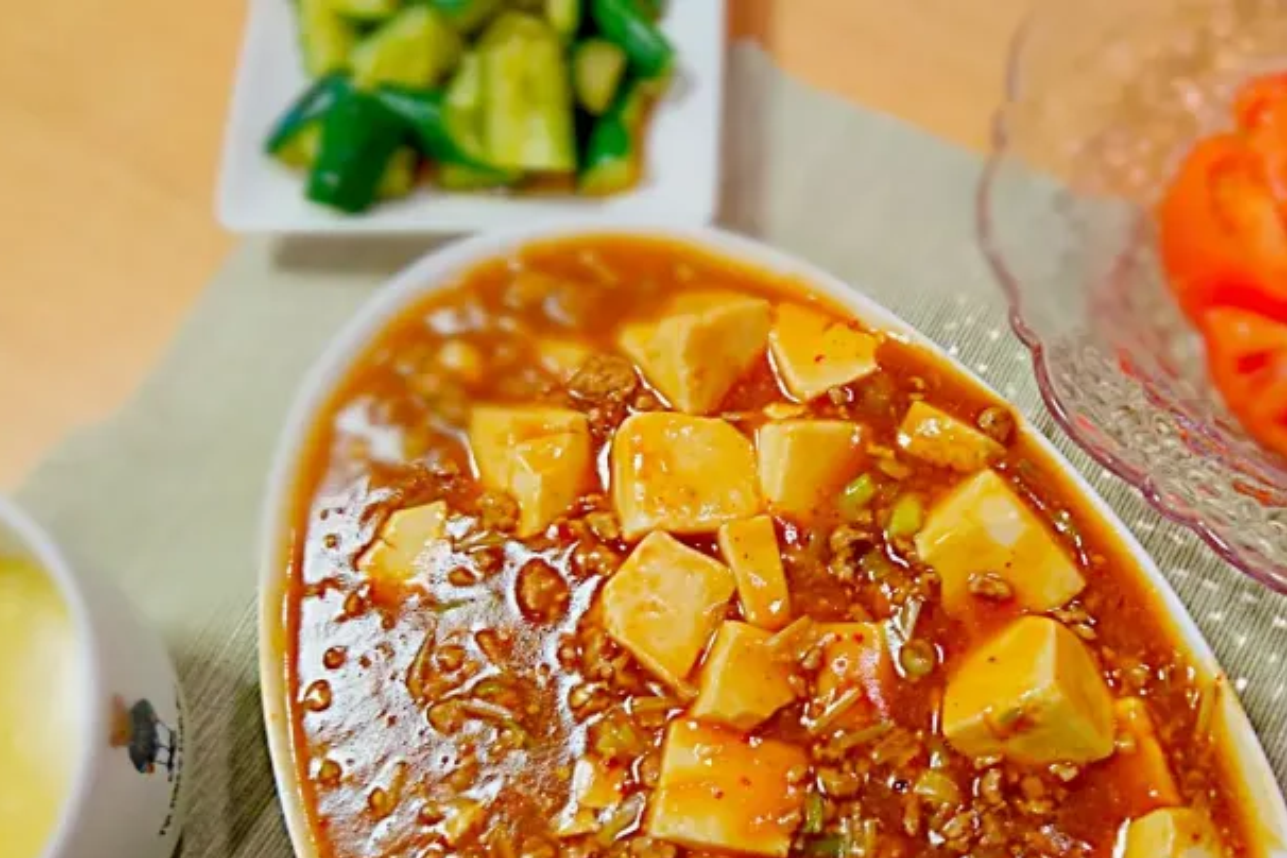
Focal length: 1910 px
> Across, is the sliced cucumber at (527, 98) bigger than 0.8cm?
yes
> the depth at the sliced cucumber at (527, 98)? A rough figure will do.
approximately 42cm
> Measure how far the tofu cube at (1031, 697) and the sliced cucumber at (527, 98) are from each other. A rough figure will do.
approximately 18cm
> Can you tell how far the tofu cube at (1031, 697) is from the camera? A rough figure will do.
approximately 33cm
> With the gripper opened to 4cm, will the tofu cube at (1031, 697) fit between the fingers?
yes
